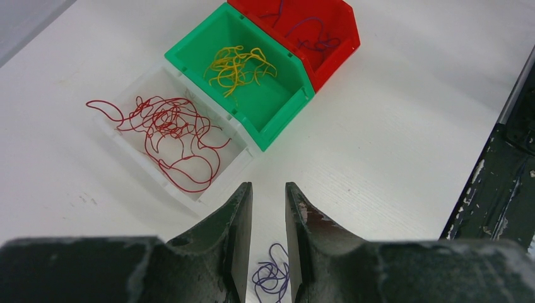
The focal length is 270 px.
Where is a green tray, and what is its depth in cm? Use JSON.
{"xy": [264, 105], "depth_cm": 43.0}
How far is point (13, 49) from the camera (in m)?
0.429
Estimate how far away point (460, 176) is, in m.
0.431
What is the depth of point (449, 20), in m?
0.501
